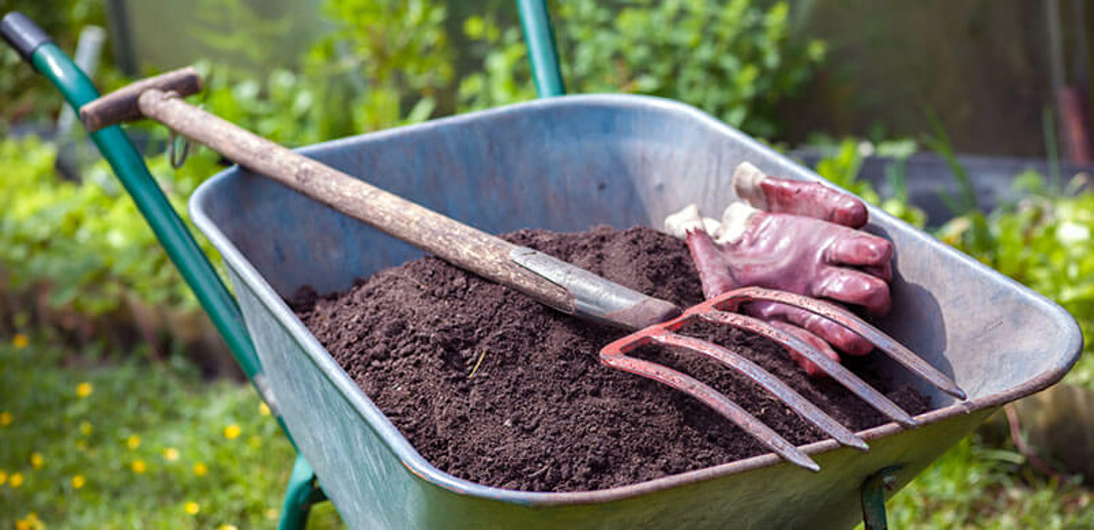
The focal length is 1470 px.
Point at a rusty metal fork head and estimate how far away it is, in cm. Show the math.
Pixel: (764, 378)
Endpoints: (604, 348), (963, 397)
Size in pixels = sqrt((963 - 604)^2 + (397 - 348)^2) = 362 px
True size ≈ 29.1 cm
Distance = focal length * true size / size in pixels = 1470 * 29.1 / 362 = 118.2 cm
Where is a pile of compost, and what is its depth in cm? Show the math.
Pixel: (552, 373)
Endpoints: (301, 319), (917, 412)
Size in pixels = sqrt((917 - 301)^2 + (412 - 319)^2) = 623 px
True size ≈ 52.8 cm
Distance = focal length * true size / size in pixels = 1470 * 52.8 / 623 = 124.6 cm
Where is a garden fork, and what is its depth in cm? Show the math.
Pixel: (530, 266)
Endpoints: (108, 96), (912, 423)
Size in pixels = sqrt((912 - 108)^2 + (423 - 96)^2) = 868 px
True size ≈ 77.7 cm
Distance = focal length * true size / size in pixels = 1470 * 77.7 / 868 = 131.6 cm
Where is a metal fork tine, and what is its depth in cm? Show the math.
Pixel: (848, 323)
Endpoints: (733, 290), (965, 397)
Size in pixels = sqrt((965 - 733)^2 + (397 - 290)^2) = 255 px
True size ≈ 21.1 cm
Distance = focal length * true size / size in pixels = 1470 * 21.1 / 255 = 121.6 cm
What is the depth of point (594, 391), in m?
1.221
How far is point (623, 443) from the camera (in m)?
1.165
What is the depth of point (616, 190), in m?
1.690
